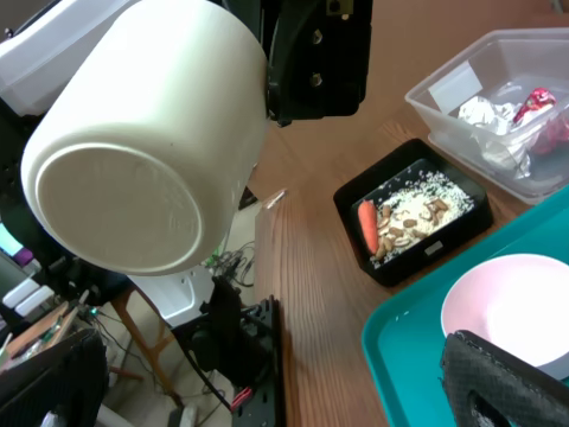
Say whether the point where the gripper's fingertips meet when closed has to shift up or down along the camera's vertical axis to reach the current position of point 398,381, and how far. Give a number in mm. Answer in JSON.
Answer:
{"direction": "down", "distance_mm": 141}

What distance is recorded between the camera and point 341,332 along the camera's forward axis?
50.5 centimetres

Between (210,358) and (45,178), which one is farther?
(210,358)

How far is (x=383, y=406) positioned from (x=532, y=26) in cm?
87.0

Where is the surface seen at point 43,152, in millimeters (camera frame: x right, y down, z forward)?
(-62, -16, 97)

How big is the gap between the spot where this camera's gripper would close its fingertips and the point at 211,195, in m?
0.043

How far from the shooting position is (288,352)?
0.540 metres

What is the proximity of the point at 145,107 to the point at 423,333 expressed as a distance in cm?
41.2

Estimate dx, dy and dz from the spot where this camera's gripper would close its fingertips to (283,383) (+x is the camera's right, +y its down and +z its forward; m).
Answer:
(0.002, 0.186, 0.402)

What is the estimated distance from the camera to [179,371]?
2.511 metres

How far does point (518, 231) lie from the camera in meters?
0.445

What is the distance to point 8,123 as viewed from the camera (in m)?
0.324

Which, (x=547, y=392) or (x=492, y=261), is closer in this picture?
(x=547, y=392)

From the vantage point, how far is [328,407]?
42.9 centimetres

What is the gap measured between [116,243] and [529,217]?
0.465 m

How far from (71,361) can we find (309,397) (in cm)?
42.8

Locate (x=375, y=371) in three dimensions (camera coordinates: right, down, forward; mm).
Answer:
(96, 168, 411)

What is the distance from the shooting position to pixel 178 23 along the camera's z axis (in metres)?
0.125

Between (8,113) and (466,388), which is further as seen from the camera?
(8,113)

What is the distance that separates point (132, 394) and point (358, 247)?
2.806 m

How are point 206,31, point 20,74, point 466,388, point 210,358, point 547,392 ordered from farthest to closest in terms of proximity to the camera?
1. point 210,358
2. point 20,74
3. point 206,31
4. point 466,388
5. point 547,392

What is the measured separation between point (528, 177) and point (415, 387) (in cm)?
30.2

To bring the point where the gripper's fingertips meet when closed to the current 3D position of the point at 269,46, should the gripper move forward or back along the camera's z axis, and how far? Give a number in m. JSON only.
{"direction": "forward", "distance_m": 0.075}

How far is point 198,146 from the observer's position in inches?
3.92

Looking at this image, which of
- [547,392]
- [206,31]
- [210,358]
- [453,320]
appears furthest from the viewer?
[210,358]

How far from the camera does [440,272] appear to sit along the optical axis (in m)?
0.463

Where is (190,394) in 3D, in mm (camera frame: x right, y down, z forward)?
(-565, 1082, 2280)
